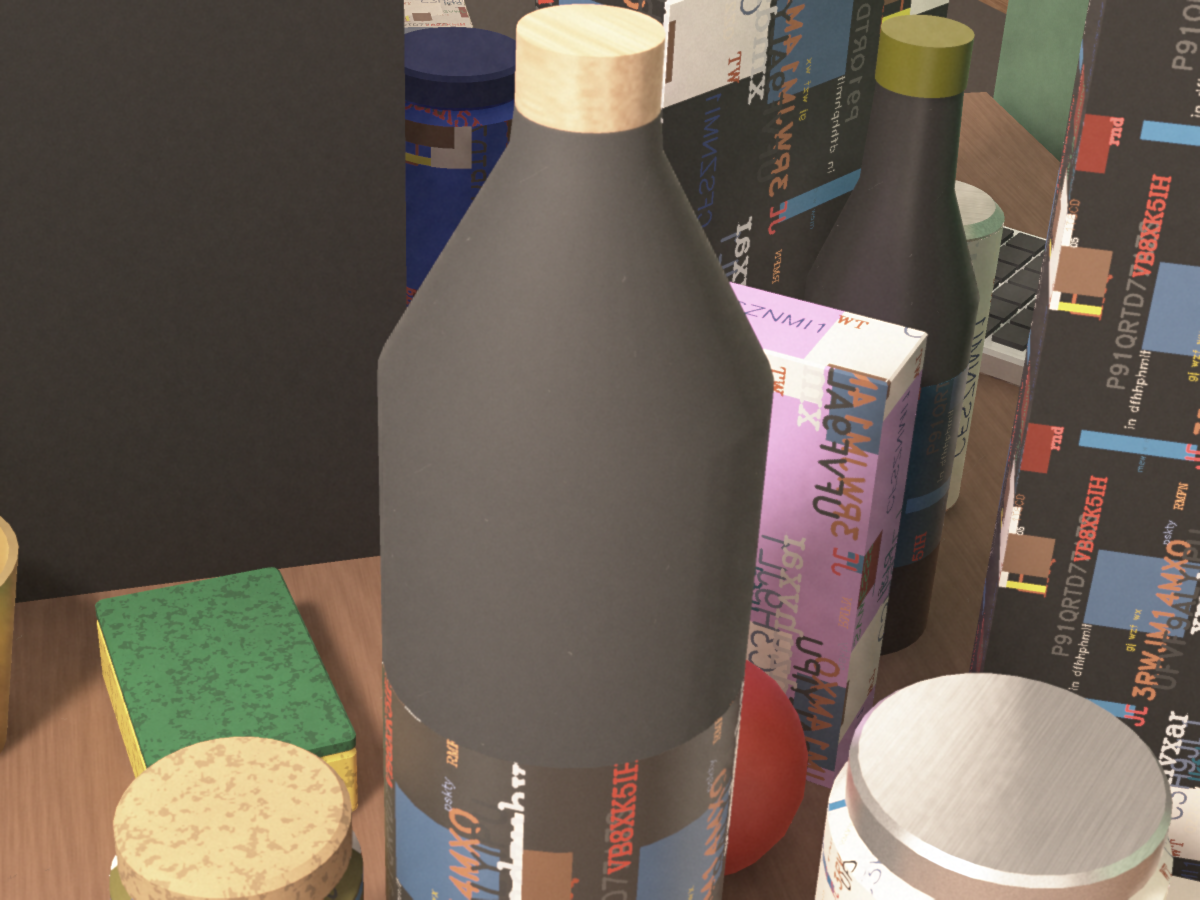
Q: does the bottle seen at column 569, row 507 sit closer to the lens than the point at column 78, row 350 does
A: yes
Q: Estimate the distance that separates the bottle seen at column 569, row 507 and the point at column 717, row 785. Roughly is fine.
A: approx. 4 in
Q: At what distance from the camera does the sponge seen at column 220, row 671 appear? Roughly is fine.
A: approx. 26 in
Q: Report the point-to-point distance between the point at column 849, row 444 and the sponge seen at column 220, row 671. Roughly is fine.
A: approx. 9 in
Q: Estimate how far from the lens the point at column 606, row 58 is. Roughly is fine.
A: approx. 15 in
Q: Estimate the camera's range to the point at column 875, row 725. Roughly is fine.
A: approx. 20 in
Q: Quick one: depth of the point at column 849, row 444? Roughly is fine.
A: approx. 24 in
